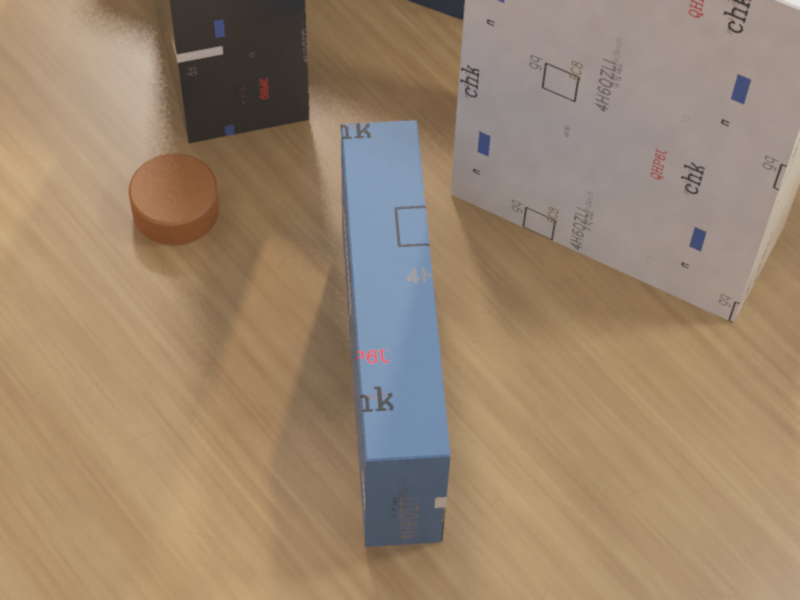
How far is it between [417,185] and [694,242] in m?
0.136

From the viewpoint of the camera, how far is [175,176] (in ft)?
2.967

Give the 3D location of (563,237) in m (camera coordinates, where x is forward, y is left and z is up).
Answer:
(0.905, -0.081, 0.031)

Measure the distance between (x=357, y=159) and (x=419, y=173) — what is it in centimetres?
2.9

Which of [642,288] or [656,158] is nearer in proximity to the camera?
[656,158]

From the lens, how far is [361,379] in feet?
2.522

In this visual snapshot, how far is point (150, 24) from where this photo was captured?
0.981 metres

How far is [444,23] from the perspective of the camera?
3.233 feet

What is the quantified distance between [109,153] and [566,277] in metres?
0.243

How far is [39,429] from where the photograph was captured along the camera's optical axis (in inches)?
33.53

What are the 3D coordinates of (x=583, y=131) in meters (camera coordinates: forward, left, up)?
(0.830, -0.084, 0.077)

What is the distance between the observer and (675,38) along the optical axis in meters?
0.750

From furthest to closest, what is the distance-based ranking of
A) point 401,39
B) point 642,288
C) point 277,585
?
point 401,39
point 642,288
point 277,585

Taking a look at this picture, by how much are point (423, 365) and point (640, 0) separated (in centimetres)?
17.7

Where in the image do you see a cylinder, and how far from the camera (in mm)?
[174,199], 897 mm

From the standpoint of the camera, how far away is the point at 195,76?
89.5cm

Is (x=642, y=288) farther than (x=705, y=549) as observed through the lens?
Yes

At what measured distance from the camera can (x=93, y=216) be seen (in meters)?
0.915
